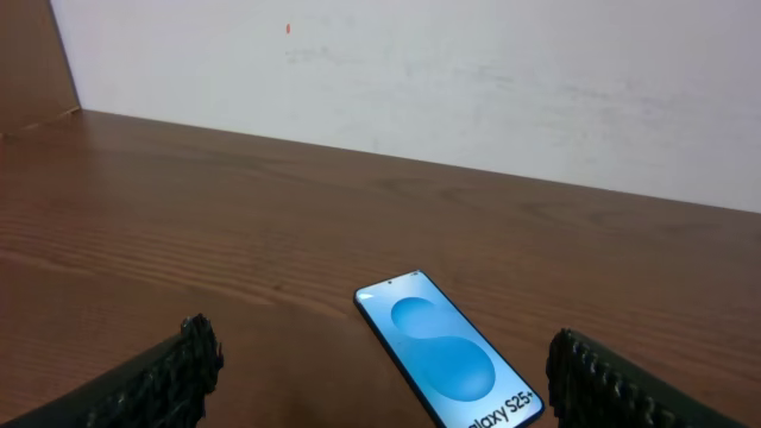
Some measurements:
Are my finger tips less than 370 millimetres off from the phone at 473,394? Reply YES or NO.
YES.
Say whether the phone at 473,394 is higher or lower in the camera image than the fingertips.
Lower.
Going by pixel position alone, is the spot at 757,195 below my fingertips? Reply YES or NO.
NO.
